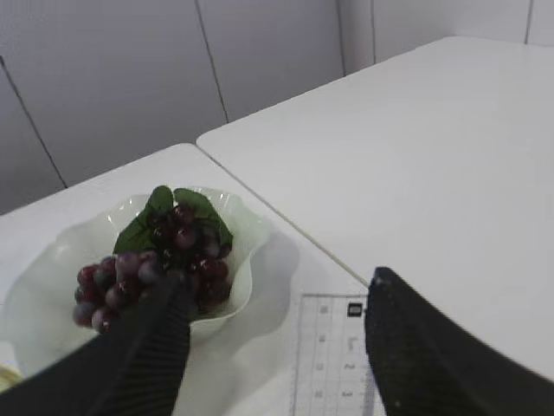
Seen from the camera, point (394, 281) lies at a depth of 10.8 centimetres.
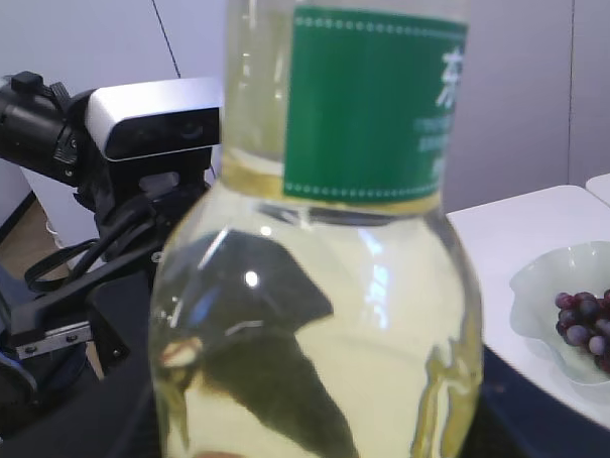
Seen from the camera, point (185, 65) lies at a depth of 103.1 centimetres.
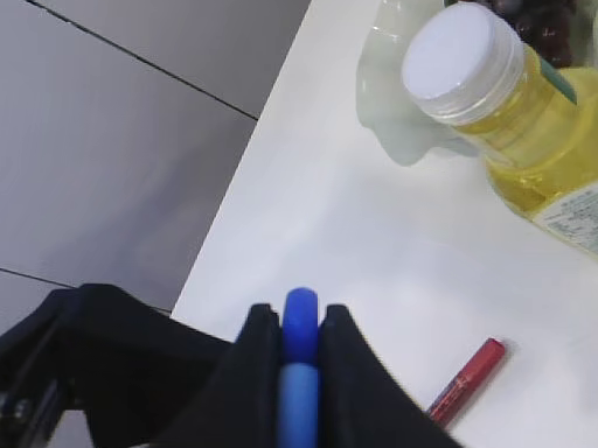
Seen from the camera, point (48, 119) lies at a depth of 94.4 centimetres.
